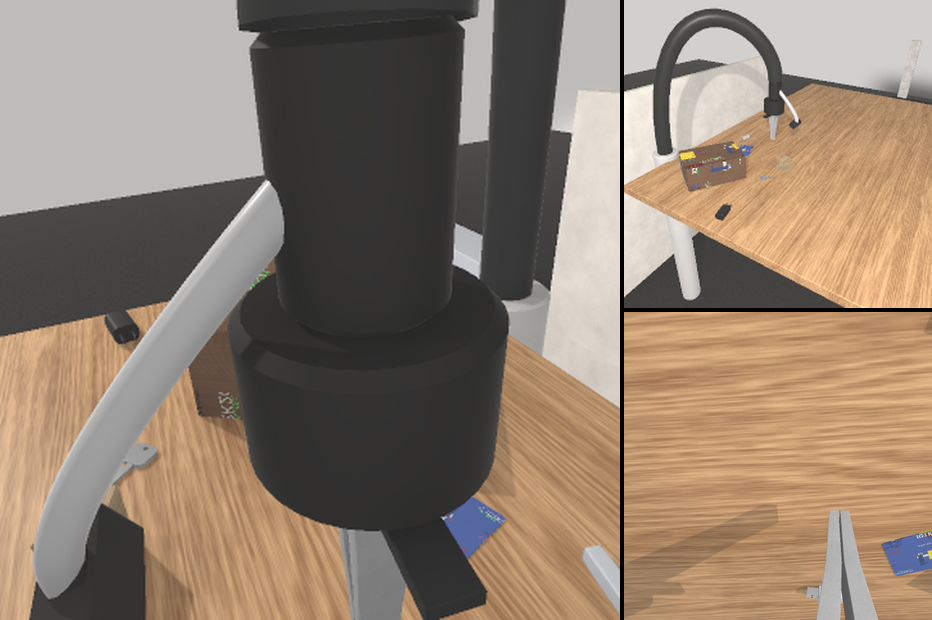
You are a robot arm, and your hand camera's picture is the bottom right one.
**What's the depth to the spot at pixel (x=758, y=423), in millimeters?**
128 millimeters or so.

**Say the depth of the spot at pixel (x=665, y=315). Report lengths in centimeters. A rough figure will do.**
I'd estimate 11 centimeters.

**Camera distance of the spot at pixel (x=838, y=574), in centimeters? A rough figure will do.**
It's 8 centimeters away.

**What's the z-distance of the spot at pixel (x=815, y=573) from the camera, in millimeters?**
Roughly 201 millimeters.

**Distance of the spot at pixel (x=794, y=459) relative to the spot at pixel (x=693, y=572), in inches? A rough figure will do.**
My estimate is 6 inches.

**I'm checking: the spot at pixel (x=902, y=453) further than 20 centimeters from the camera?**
no

